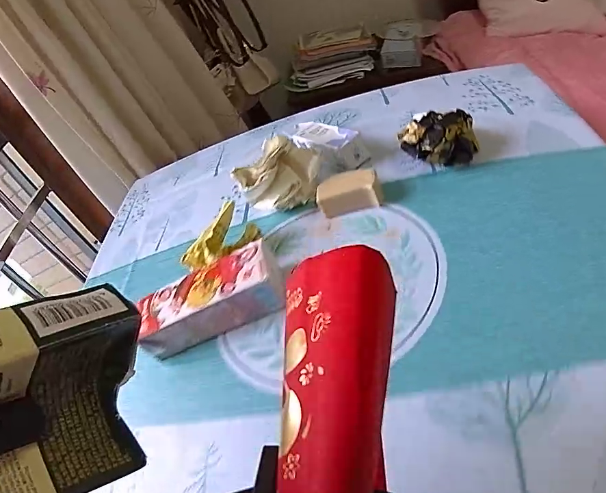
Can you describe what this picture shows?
A table in a bedroom holds small boxes, crumpled wrappers and a tan block, with a red item decorated in gold in the foreground.
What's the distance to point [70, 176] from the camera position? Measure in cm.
82.2
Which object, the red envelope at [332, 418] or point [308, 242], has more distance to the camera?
point [308, 242]
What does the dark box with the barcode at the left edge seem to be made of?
Thin printed cardboard
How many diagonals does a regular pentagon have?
A regular pentagon has five diagonals.
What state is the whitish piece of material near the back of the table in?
It is crumpled up.
